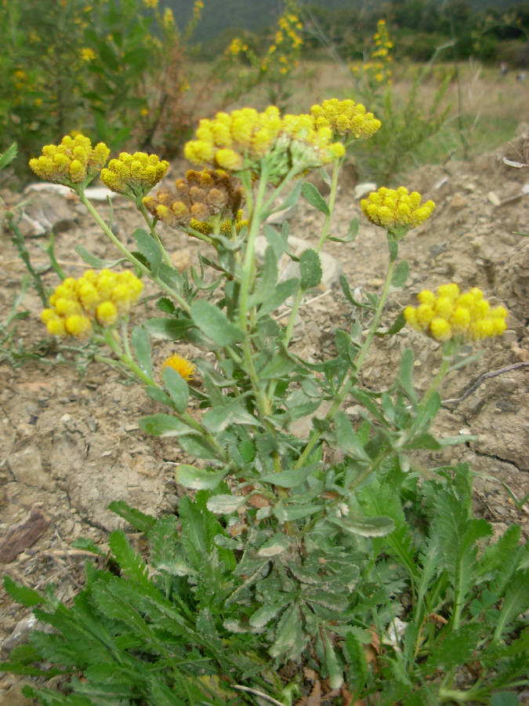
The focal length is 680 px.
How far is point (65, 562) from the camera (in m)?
0.346
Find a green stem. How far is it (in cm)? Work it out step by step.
Position in the image: (353, 369)
Opposite edges: (298, 467), (396, 257)
Apparent span = √((396 - 298)² + (467 - 257)²) = 232 px
True span ≈ 9.4 cm
Depth = focal length · true span / apparent span = 680 · 9.4 / 232 = 27.6 cm
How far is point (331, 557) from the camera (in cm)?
28.6
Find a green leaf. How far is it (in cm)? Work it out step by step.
Position in the image: (365, 525)
Opposite edges: (329, 520), (394, 528)
Apparent span = √((394 - 329)² + (528 - 520)²) = 65 px
True span ≈ 2.4 cm
Depth = focal length · true span / apparent span = 680 · 2.4 / 65 = 25.1 cm
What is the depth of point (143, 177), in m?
0.268
